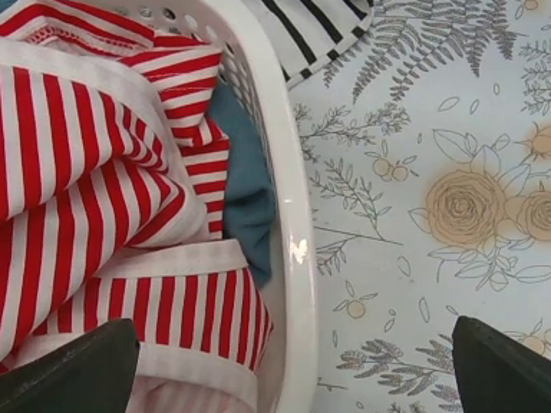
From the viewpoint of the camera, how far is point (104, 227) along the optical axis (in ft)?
0.640

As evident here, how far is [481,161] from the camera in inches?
11.59

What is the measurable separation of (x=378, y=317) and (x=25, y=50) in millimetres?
197

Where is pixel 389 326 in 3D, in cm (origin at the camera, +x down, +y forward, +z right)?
(6.1, 28.3, 5.9)

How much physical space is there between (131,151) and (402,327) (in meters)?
0.161

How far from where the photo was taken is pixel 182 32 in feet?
0.906

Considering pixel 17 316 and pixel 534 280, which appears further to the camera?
pixel 534 280

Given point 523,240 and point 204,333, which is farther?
point 523,240

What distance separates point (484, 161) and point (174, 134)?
159 millimetres

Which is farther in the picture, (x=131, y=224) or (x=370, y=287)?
(x=370, y=287)

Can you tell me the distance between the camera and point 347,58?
0.321 metres

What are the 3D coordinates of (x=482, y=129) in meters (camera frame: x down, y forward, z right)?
(-0.040, 0.298, 0.110)

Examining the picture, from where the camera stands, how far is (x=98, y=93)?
0.209m

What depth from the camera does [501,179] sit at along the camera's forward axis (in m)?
0.290

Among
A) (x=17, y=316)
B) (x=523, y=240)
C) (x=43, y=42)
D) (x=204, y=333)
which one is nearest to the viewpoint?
(x=17, y=316)

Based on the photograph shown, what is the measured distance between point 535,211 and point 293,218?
14.4 centimetres

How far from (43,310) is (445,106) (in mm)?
224

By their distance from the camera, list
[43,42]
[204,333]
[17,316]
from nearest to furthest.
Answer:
[17,316] → [204,333] → [43,42]

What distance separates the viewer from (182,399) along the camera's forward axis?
24.2 centimetres

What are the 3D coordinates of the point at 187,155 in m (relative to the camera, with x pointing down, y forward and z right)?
(-0.023, 0.264, -0.040)

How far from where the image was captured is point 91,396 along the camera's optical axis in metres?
0.115

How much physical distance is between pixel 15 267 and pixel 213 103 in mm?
125

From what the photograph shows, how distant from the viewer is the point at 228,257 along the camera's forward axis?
0.229m
